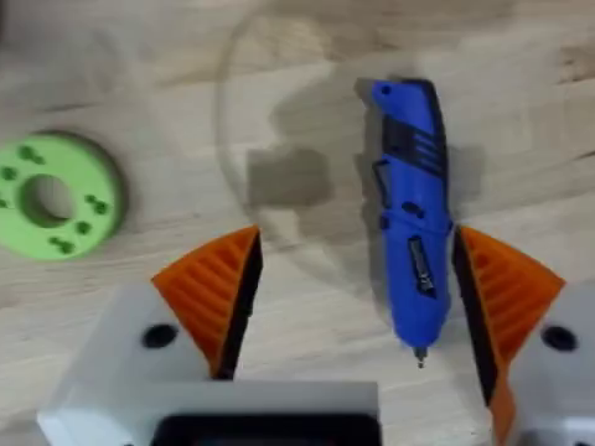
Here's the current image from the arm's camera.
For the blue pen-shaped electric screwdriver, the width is 5 cm.
